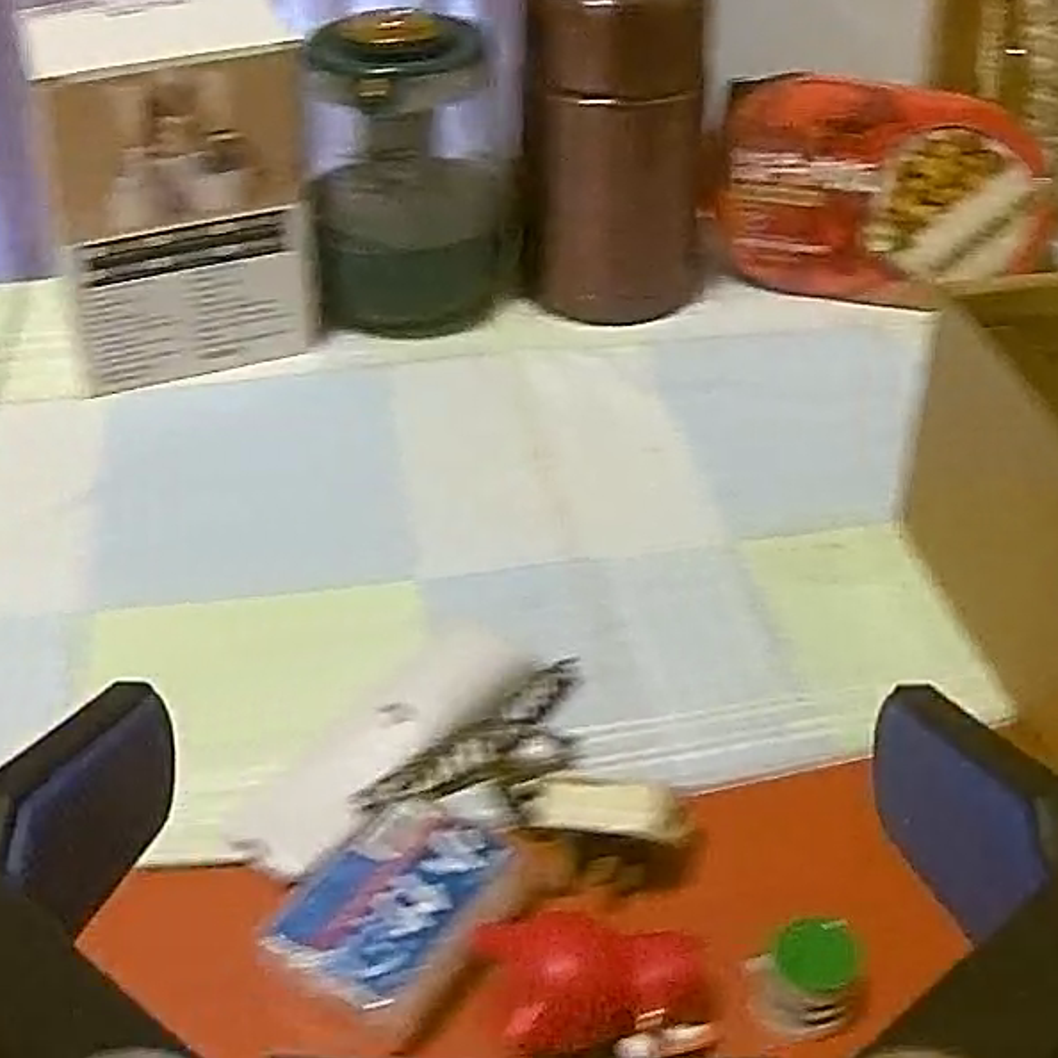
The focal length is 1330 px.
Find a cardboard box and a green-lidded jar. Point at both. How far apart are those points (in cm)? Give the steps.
Cardboard box: pixel (170, 104), depth ≈ 63.1 cm
Green-lidded jar: pixel (406, 225), depth ≈ 72.0 cm
Offset across the image ≈ 12.2 cm
Depth offset = 72.0 - 63.1 = 8.9 cm
Distance = √(offset across the image² + depth offset²) = √(12.2² + 8.9²) = 15.1 cm
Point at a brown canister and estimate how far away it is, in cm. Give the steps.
Position in the image: (615, 72)
Edges: (524, 136), (700, 139)
Size in the image = √((700 - 524)² + (139 - 136)²) = 176 px
True size ≈ 10.0 cm
Depth = focal length · true size / size in the image = 1330 · 10.0 / 176 = 75.6 cm
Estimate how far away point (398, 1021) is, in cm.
38.4
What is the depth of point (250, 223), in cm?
68.5
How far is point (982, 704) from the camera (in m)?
0.521
